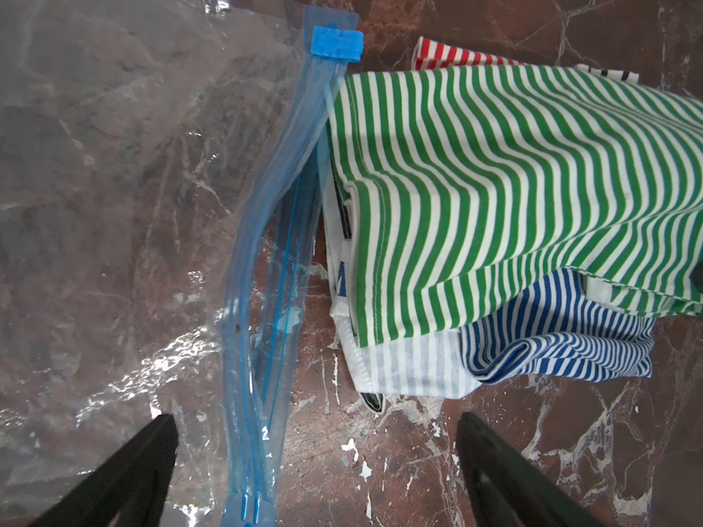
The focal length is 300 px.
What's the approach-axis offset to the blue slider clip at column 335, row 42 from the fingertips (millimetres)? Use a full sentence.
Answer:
To be level with the blue slider clip at column 335, row 42, the gripper must still advance 146 mm.
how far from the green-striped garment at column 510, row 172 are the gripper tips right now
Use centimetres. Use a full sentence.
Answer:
The distance from the fingertips to the green-striped garment at column 510, row 172 is 15.0 cm.
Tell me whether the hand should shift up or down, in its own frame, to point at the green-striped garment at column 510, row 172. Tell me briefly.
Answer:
It's up in the gripper's frame.
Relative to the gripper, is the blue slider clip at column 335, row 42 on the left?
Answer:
no
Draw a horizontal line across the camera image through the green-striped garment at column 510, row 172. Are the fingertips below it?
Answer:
Yes.
